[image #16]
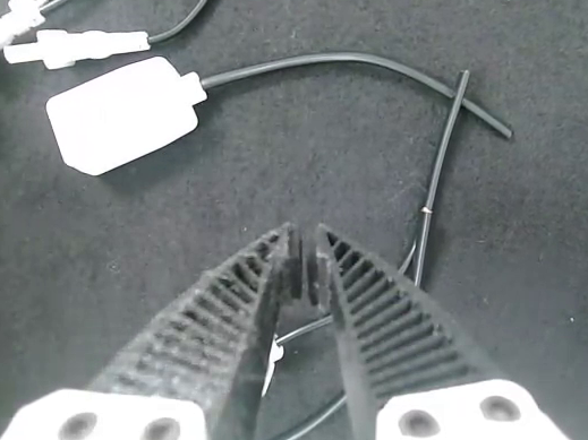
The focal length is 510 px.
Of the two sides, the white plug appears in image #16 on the left.
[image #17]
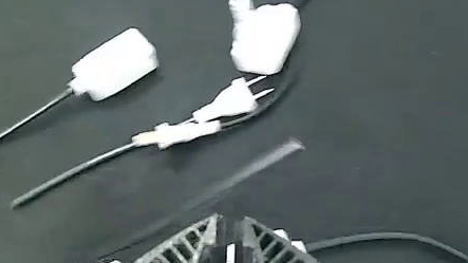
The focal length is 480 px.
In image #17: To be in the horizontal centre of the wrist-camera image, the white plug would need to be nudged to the right.
